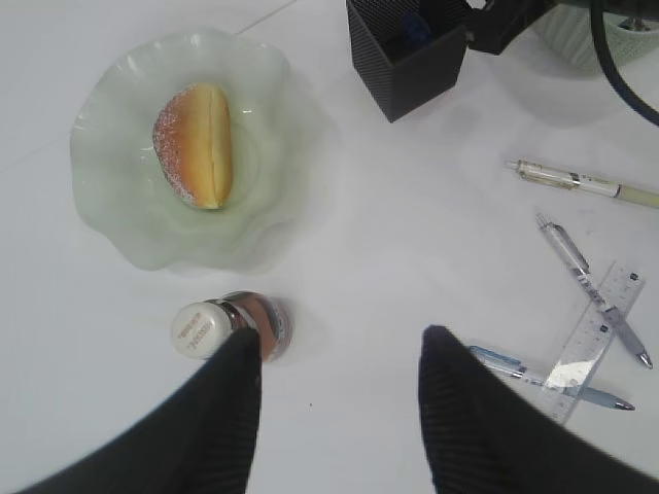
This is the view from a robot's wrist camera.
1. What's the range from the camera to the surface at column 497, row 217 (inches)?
About 17.5 inches
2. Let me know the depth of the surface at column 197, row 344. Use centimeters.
About 28.7 centimeters
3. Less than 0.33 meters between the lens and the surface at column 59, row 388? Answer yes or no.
No
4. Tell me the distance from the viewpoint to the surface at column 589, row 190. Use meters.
About 0.437 meters
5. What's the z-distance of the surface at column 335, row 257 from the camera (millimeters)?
About 454 millimeters
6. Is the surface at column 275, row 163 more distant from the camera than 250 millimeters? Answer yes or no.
Yes
